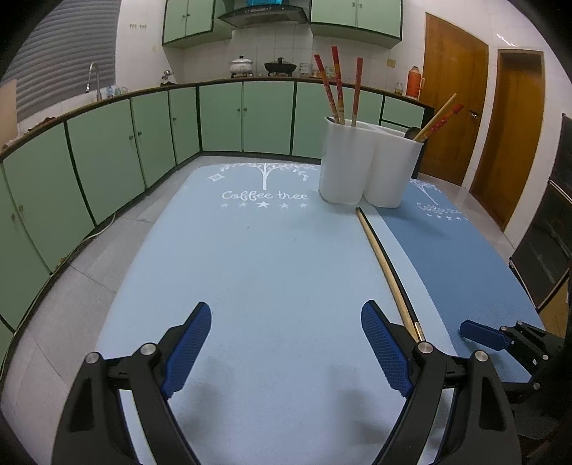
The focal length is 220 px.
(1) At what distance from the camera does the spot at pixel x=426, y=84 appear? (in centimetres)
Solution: 147.5 centimetres
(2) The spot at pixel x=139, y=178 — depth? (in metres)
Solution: 1.220 metres
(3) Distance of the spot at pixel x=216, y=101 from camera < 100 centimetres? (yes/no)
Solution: No
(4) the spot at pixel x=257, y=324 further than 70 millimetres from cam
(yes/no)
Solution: Yes
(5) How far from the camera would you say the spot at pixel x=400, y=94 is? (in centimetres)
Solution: 134.9 centimetres
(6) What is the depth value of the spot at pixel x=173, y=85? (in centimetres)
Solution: 124.7 centimetres
